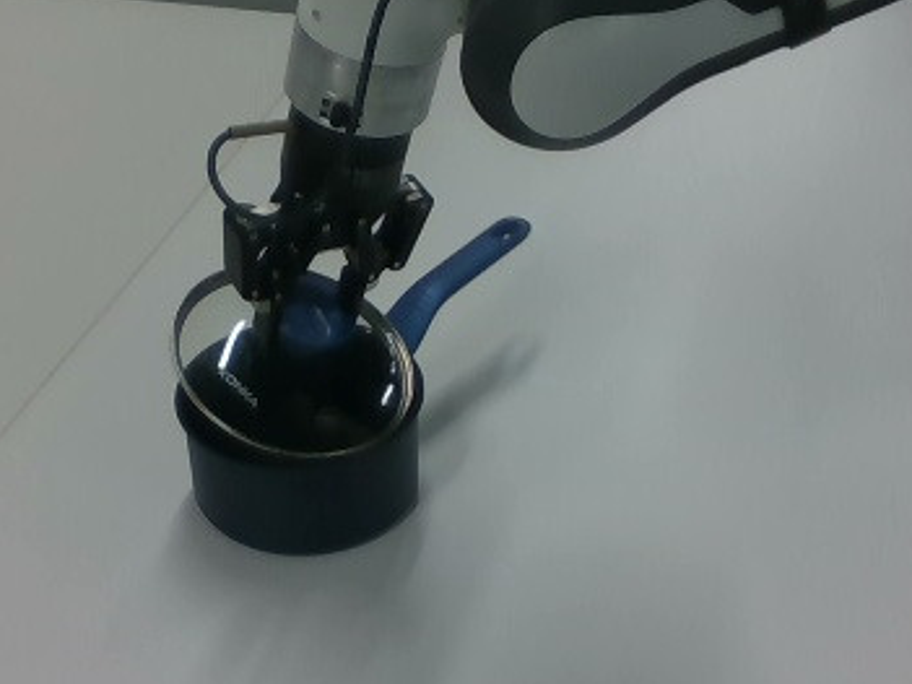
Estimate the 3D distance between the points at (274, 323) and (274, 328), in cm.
0.5
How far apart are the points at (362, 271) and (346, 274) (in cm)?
2.3
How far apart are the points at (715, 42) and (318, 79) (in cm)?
22.1
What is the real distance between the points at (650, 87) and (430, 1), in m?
0.13
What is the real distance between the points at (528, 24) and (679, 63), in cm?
7.8
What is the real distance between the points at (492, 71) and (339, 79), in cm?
11.7
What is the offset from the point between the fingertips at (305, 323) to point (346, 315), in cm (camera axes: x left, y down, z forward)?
-2.8, -0.5, 0.6
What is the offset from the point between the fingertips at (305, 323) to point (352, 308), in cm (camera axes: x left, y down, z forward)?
-3.1, -1.0, -0.3
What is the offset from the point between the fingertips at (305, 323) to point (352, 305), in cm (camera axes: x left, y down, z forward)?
-3.1, -1.2, -0.4
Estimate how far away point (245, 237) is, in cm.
94.4
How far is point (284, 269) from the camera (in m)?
0.98
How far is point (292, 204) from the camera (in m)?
0.95
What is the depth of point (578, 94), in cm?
77.0
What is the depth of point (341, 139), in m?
0.91
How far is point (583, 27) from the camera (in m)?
0.76
